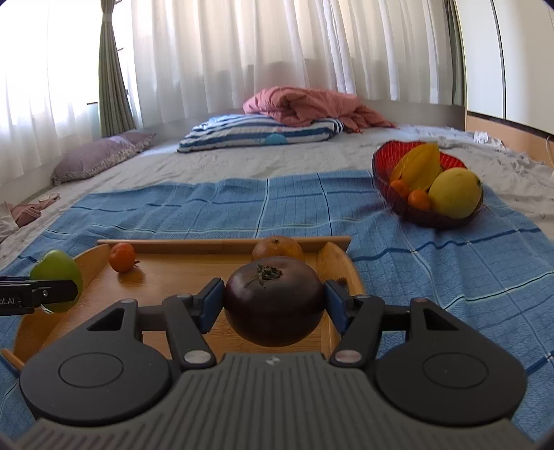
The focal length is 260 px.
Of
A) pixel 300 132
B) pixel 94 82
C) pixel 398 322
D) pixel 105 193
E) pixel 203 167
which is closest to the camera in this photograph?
pixel 398 322

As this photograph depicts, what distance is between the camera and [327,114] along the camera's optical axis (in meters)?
0.991

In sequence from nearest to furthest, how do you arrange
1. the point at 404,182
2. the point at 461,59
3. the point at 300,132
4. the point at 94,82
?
the point at 404,182 < the point at 300,132 < the point at 461,59 < the point at 94,82

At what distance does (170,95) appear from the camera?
145.0cm

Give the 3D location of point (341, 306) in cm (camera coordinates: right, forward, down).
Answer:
(2.7, 9.7, 3.4)

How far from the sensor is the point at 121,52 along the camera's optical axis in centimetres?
125.9

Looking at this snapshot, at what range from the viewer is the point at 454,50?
1.087 meters

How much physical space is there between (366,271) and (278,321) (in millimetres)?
183

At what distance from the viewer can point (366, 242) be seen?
0.315m

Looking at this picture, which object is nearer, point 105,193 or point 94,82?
point 105,193

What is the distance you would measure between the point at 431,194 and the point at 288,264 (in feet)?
1.053

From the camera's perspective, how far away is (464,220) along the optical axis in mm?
315

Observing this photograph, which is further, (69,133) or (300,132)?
(69,133)

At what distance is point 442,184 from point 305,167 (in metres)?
0.405

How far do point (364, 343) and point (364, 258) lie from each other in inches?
9.51

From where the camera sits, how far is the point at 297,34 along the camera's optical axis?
123.4cm

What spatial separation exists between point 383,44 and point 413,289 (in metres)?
1.593

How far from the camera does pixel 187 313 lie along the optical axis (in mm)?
81

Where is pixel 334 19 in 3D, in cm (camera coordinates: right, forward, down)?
(35.6, 114.2, -118.1)

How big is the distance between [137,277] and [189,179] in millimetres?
451

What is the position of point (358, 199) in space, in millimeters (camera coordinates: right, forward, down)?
(147, 435, -37)

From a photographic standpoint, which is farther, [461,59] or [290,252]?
[461,59]

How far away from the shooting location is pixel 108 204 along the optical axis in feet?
1.776
